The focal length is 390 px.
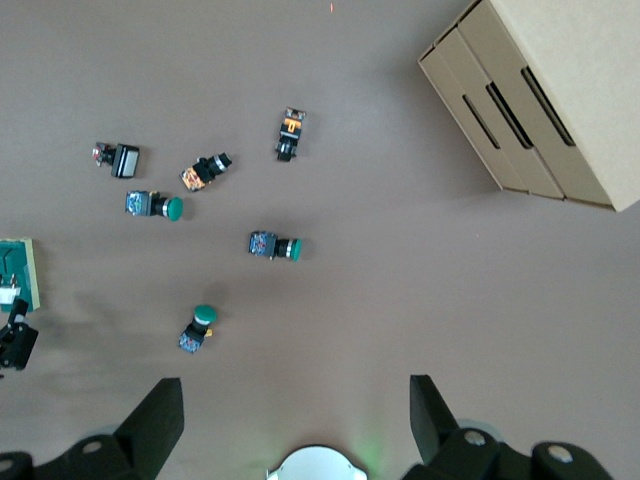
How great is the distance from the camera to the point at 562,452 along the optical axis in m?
0.10

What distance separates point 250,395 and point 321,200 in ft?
1.23

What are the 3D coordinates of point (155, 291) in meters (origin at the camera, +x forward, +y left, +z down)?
(0.651, 0.282, 0.084)

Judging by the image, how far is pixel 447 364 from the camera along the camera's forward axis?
0.68 meters

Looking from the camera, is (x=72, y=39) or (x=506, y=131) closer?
(x=506, y=131)

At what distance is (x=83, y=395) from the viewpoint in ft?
2.28

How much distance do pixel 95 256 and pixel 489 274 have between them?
0.66m

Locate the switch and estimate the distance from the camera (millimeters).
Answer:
(20,273), 612 millimeters

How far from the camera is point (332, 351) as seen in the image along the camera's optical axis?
2.215 feet

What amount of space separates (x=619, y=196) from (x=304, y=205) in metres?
0.40

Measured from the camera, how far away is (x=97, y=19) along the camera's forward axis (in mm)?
560

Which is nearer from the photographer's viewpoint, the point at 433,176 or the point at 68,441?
the point at 433,176

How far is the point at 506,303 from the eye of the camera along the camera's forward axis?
2.151ft

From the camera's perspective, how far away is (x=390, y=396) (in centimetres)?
69.4

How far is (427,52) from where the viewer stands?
1.726 ft

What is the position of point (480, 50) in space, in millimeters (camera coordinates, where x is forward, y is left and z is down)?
(396, -163, -197)

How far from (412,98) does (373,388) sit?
1.619 ft

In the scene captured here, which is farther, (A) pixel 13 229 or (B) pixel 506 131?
(A) pixel 13 229
